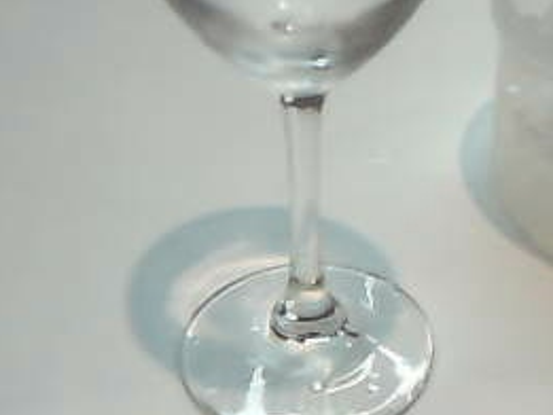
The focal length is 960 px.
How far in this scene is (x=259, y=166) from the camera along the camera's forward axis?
0.362m

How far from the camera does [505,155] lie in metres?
0.322

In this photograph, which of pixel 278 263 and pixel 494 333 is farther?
pixel 278 263

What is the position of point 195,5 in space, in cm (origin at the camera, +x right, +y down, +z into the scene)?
(-1.6, -4.2, 20.5)

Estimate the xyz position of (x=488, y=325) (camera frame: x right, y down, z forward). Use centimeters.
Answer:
(6.4, 3.6, 28.8)

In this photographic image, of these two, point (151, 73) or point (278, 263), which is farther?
point (151, 73)

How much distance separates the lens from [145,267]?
1.039 feet

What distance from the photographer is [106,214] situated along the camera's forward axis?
1.118 ft

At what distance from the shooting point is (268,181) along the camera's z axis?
1.161 feet

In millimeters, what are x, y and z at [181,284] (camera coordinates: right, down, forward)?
(-30, 24, 310)

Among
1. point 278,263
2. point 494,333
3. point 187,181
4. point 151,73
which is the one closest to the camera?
point 494,333

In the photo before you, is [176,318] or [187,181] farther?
[187,181]

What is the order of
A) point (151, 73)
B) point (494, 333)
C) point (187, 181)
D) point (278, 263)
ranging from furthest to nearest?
point (151, 73) → point (187, 181) → point (278, 263) → point (494, 333)

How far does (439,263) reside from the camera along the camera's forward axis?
31.2cm

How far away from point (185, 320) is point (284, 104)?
0.304 ft

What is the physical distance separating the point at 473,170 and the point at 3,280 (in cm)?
16.6

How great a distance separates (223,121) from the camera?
387 mm

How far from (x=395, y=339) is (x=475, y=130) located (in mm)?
126

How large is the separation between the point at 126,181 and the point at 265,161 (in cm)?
5.0

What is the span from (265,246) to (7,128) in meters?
0.124

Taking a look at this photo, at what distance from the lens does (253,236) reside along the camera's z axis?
32.8 centimetres

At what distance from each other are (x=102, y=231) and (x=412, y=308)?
0.357ft

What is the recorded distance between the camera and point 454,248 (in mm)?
318
